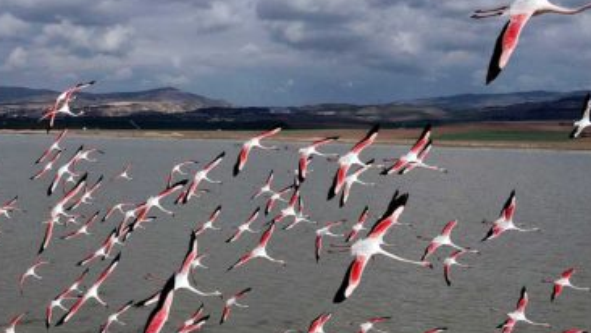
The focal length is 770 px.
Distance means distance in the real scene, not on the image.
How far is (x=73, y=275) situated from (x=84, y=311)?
5.94 meters

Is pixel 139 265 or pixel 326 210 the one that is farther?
pixel 326 210

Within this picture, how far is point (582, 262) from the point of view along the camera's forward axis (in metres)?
40.0

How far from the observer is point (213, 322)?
27.1 metres

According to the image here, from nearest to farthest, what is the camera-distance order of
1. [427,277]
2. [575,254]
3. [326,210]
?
1. [427,277]
2. [575,254]
3. [326,210]

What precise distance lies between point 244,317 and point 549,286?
14.4 metres

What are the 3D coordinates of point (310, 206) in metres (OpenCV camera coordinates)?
(1.07, 3.11, 59.68)

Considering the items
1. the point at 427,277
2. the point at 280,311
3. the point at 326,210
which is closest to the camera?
the point at 280,311

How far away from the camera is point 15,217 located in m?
48.1

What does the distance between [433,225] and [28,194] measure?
33.3 m

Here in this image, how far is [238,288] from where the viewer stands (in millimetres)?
32182

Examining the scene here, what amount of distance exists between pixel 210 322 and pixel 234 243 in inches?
638

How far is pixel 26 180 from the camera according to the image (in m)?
75.4

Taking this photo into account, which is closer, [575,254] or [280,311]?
[280,311]

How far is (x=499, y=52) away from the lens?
10798 millimetres

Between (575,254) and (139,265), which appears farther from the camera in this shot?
(575,254)

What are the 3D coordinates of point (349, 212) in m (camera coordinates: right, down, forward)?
(3.87, 3.45, 57.27)

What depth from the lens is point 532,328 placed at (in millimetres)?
27946

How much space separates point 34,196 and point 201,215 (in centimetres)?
1799

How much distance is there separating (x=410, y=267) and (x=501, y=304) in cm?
656

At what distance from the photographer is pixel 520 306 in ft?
75.6

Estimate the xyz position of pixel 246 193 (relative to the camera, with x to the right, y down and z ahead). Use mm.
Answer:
(-4441, 2392, 67514)

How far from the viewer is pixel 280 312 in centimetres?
2879
